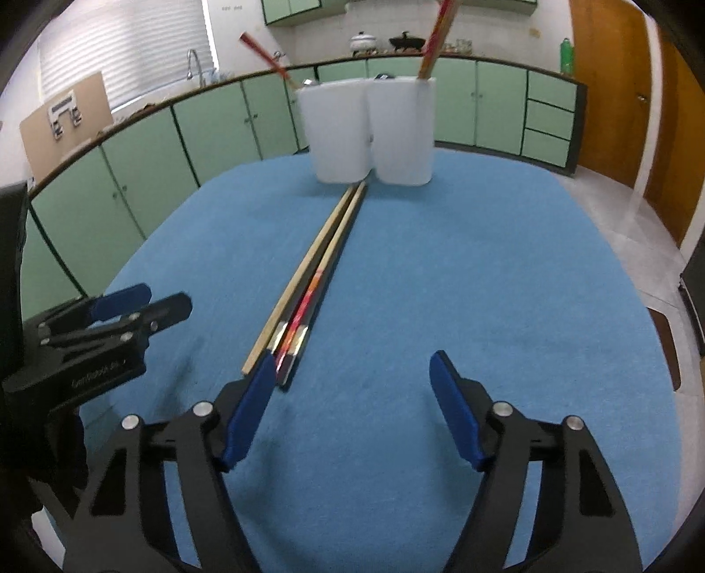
(1) How far is it from the surface at (238, 354) over to the surface at (284, 422)? Measure in centimetres. Return JSON.
Solution: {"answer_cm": 5.8}
(2) For my depth test, please say which of the surface at (491, 199) and the surface at (238, 354) is the farther object. Return JSON.
Solution: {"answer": "surface at (491, 199)"}
(3) Which is at a greater distance from the camera, the surface at (284, 422) or the surface at (345, 334)? Return JSON.
Solution: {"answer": "surface at (345, 334)"}
(4) Estimate how far from the lens the surface at (478, 291) is. Measure in centimetres. Return JSON.
Solution: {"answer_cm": 17.2}
(5) Tell me the distance from the viewpoint to the surface at (449, 281). Measure in centimetres. Return JSON.
Solution: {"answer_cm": 18.1}
